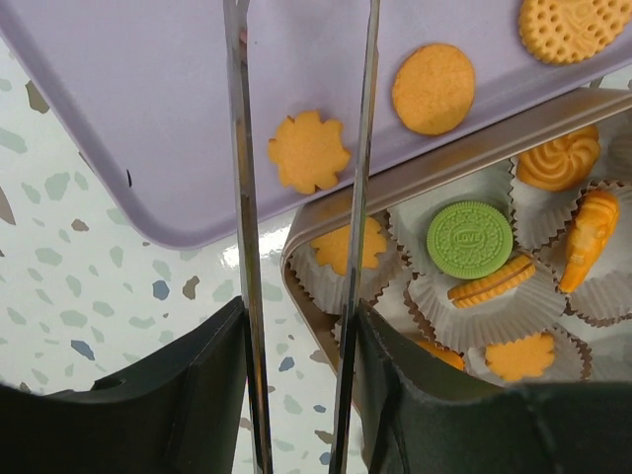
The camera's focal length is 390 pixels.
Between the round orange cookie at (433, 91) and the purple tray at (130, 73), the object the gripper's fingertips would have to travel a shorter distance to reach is the round orange cookie.
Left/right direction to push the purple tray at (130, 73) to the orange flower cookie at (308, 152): right.
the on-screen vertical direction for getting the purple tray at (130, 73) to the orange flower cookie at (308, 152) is down
